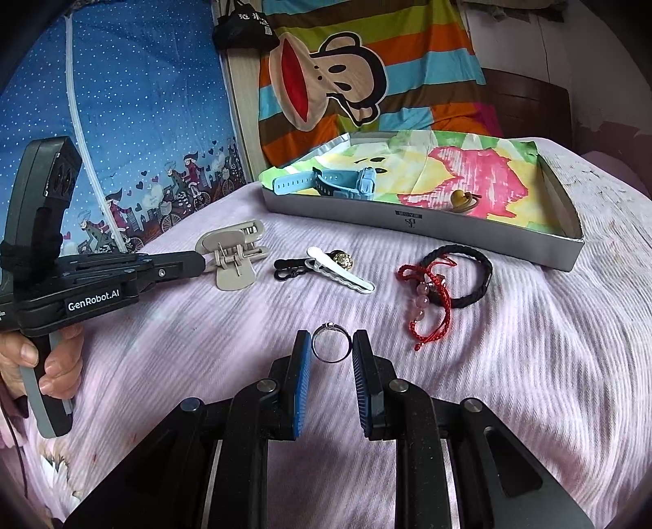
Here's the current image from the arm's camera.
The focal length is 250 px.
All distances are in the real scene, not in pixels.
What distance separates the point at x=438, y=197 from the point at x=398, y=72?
1301 mm
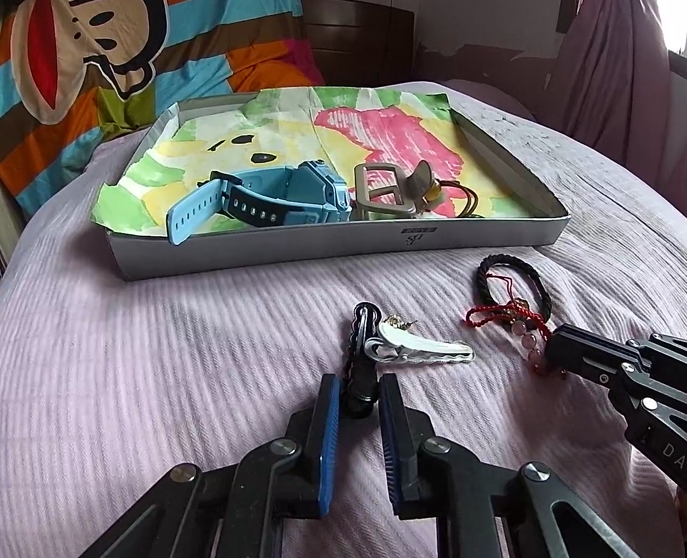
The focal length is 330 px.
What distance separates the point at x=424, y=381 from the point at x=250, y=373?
74 mm
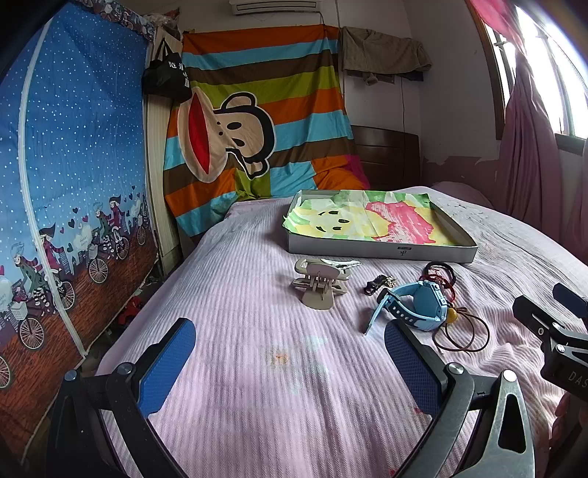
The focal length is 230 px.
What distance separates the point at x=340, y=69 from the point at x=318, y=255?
1820 mm
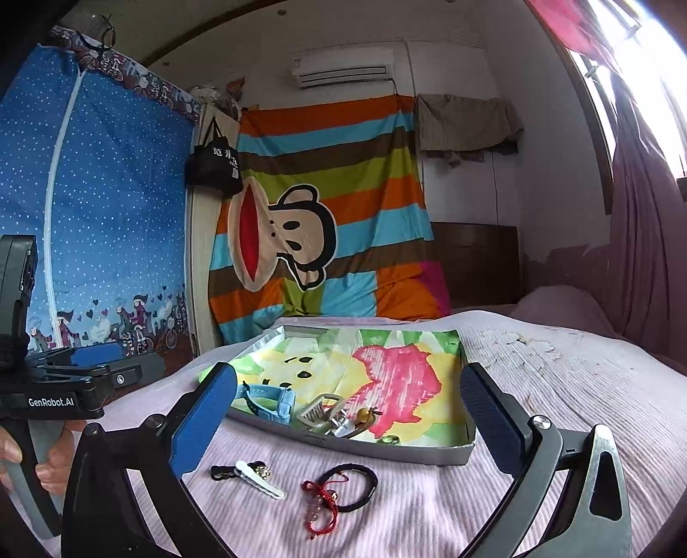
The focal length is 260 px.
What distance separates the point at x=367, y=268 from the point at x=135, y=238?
1143 mm
